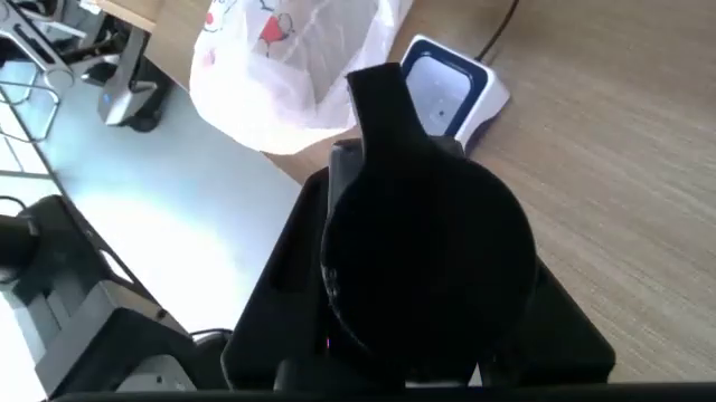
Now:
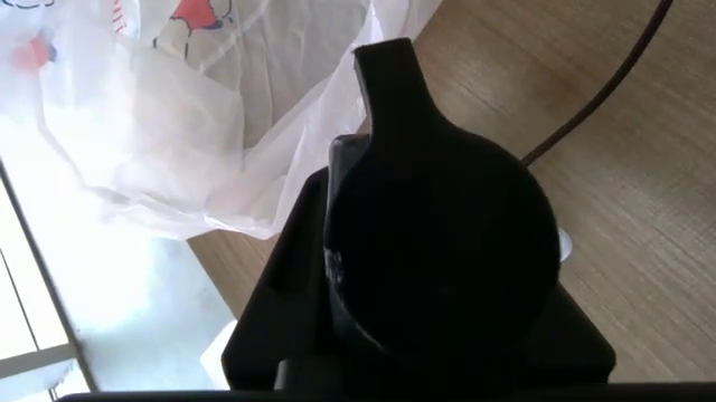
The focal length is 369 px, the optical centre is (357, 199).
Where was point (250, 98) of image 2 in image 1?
[314, 74]
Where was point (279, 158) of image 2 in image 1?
[340, 100]
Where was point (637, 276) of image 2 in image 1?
[552, 100]
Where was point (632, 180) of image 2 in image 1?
[541, 52]
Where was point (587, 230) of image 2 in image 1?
[523, 86]
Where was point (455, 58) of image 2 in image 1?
[434, 17]
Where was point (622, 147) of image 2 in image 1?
[532, 37]
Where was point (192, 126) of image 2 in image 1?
[283, 95]
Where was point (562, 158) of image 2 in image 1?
[502, 52]
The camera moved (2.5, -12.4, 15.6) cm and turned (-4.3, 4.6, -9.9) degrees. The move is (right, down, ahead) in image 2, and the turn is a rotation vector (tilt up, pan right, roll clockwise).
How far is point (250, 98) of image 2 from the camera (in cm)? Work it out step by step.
Same point in image 1: (314, 74)
Lens distortion: small
Without the rotation = (314, 74) rotated by (4.3, -4.6, 9.9) degrees = (308, 32)
Shift in y = 32 - 98 = -66 px
Pixels from centre = 32 - 199 = -167 px
Depth = (focal length * move down - pixels from centre * move ahead) / shift = (369 * (-12.4) - (-167) * 15.6) / (-66) = (-4575.6 - (-2605.2)) / (-66) = -1970.4 / (-66) = 29.9 cm
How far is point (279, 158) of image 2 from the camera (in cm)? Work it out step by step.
Same point in image 1: (340, 100)
Lens distortion: small
Without the rotation = (340, 100) rotated by (4.3, -4.6, 9.9) degrees = (330, 65)
Shift in y = 65 - 158 = -93 px
Pixels from centre = 65 - 199 = -134 px
Depth = (focal length * move down - pixels from centre * move ahead) / shift = (369 * (-12.4) - (-134) * 15.6) / (-93) = (-4575.6 - (-2090.4)) / (-93) = -2485.2 / (-93) = 26.7 cm
